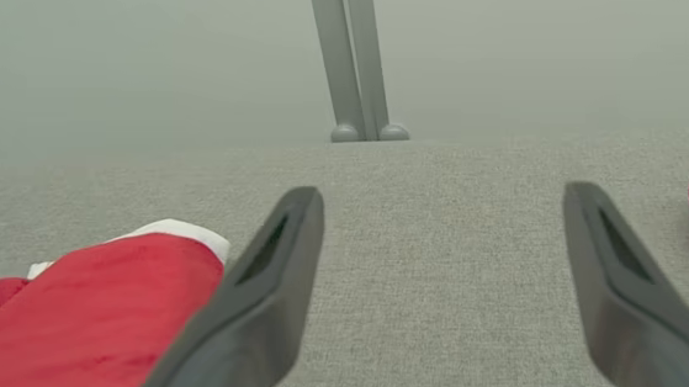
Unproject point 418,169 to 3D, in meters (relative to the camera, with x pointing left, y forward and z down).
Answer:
(-0.057, 0.460, -0.018)

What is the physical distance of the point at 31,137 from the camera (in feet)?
3.174

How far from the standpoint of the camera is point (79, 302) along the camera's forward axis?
31.7cm

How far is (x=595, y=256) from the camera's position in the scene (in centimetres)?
8.6

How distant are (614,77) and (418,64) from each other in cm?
24.7

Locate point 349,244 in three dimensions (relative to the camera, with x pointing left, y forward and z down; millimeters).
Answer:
(-4, 386, 32)

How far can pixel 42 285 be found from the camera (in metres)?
0.326

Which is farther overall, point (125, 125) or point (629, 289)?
point (125, 125)

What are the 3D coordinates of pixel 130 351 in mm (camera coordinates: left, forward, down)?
(94, 287, 70)

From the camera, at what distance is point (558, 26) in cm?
69.8

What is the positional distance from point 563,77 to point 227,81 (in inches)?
17.65

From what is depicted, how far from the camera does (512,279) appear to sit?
0.334 meters

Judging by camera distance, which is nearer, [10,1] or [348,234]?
[348,234]

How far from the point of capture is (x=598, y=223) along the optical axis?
9.2 centimetres

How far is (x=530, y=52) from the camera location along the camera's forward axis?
0.723m

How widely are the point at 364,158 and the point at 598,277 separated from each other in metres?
0.407

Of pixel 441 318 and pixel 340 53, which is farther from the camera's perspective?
pixel 340 53

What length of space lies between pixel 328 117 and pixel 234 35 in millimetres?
164

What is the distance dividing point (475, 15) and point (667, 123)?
28.9 cm

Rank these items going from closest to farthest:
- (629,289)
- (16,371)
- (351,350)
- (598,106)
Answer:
(629,289) < (16,371) < (351,350) < (598,106)

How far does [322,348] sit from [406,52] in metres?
0.519

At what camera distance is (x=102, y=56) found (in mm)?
863

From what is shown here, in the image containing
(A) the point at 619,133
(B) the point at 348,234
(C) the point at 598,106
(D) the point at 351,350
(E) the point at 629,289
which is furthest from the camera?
(C) the point at 598,106
